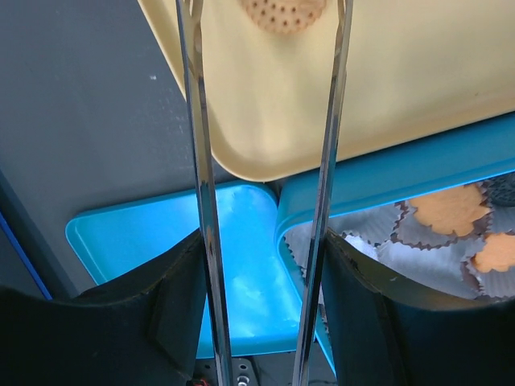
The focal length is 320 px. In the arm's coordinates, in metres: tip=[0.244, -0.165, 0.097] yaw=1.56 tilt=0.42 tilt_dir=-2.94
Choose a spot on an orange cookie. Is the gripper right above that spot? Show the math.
Orange cookie: pixel (279, 16)
Where the gripper would land: (274, 173)
Gap right in the image ≈ 0.002 m
Gap up in the image ≈ 0.094 m
Image right, in the arm's axes = (cos(yaw), sin(yaw)) = (cos(1.56), sin(1.56)) = (0.011, 1.000)
Image up, in the arm's axes = (-sin(yaw), cos(yaw)) = (-1.000, 0.011)
Move = gap right × image right + gap up × image up = 0.002 × (0.011, 1.000) + 0.094 × (-1.000, 0.011) = (-0.094, 0.003) m
Target = tip + move = (0.244, -0.165) + (-0.094, 0.003) = (0.150, -0.162) m
Length of the move = √((-0.094)² + 0.003²) = 0.094 m
Lined up (within 0.02 m)? 0.094 ≥ 0.02, so no
